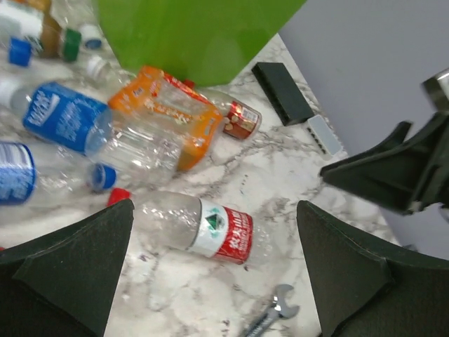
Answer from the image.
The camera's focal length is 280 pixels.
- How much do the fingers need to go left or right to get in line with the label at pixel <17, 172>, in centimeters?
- Close to 16.8 cm to the left.
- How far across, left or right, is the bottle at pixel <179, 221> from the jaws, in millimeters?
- 46 mm to the left to line up with the bottle at pixel <179, 221>.
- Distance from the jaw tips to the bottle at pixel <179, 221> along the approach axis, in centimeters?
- The bottle at pixel <179, 221> is 7.7 cm ahead.
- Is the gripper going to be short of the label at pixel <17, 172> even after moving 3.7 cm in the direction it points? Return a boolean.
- True
